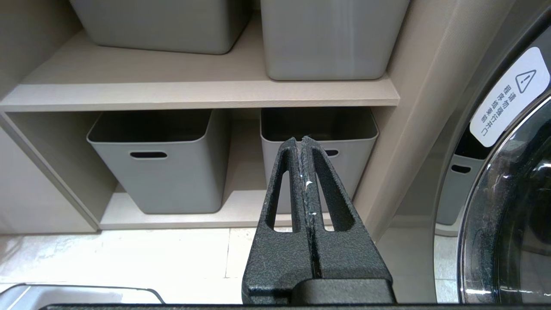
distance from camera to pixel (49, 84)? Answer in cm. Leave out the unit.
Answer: 53.9
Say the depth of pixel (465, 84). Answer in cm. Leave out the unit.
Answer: 41.4
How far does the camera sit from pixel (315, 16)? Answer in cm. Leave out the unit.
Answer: 44.6
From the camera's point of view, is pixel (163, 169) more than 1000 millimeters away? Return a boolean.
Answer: False
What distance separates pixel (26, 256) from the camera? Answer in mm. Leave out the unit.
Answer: 757
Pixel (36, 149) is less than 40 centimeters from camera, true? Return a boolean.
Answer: False
